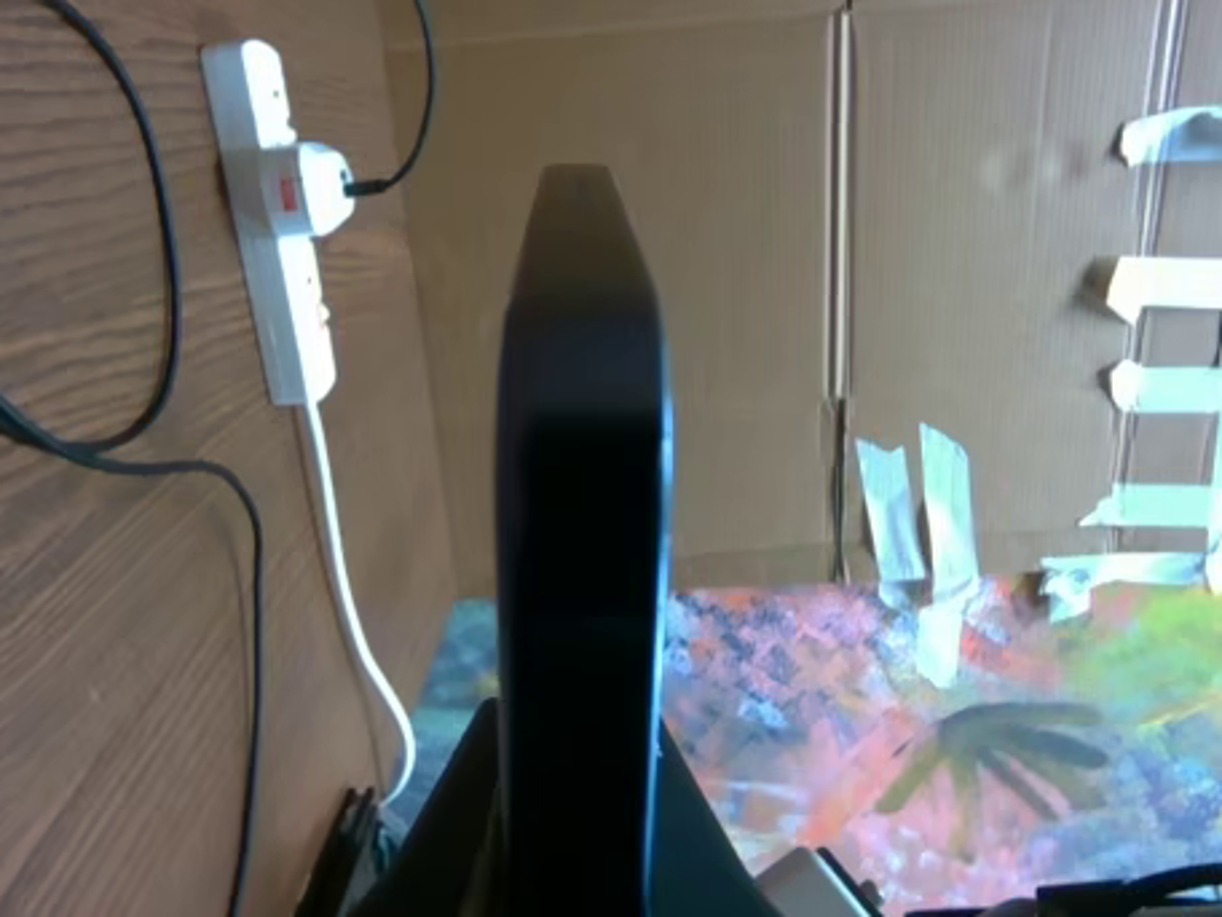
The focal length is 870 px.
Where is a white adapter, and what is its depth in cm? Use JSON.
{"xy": [288, 178], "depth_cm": 47.5}
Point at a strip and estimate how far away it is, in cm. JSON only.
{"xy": [1145, 505], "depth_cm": 94.6}
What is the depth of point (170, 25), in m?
0.436
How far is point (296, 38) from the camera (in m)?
0.610
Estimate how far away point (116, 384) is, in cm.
37.1
